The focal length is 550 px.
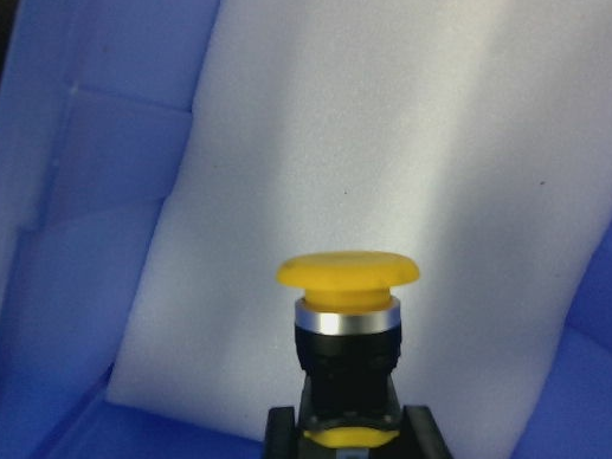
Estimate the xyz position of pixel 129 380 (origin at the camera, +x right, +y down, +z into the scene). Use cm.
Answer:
(-7.4, 6.3, 22.9)

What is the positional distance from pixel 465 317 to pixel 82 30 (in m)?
0.180

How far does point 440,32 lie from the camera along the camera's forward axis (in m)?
0.211

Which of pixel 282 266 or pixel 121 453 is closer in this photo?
pixel 282 266

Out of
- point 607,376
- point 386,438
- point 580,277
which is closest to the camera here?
point 386,438

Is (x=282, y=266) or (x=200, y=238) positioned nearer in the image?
(x=282, y=266)

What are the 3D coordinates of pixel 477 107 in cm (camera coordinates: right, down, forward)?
(6.7, -4.8, 21.5)

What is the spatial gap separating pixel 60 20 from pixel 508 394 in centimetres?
21.6

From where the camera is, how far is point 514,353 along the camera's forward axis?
9.10 inches

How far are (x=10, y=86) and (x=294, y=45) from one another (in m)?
0.124

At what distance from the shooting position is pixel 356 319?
140mm

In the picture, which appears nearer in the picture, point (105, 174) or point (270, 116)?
point (105, 174)

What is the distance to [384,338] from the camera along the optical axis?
0.467 feet

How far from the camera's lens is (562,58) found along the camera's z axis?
0.697 feet

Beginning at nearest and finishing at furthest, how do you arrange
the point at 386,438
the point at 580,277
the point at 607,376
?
the point at 386,438
the point at 607,376
the point at 580,277

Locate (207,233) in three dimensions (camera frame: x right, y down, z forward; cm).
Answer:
(-4.0, 0.2, 22.2)

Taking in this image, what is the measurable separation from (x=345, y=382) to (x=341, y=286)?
25mm

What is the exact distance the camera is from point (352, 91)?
0.703ft

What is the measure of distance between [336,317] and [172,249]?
0.341 ft

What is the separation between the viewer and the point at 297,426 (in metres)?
0.143

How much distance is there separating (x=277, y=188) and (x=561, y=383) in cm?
14.0

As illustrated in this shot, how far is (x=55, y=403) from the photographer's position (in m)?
0.168

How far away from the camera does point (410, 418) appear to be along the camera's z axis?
146 millimetres
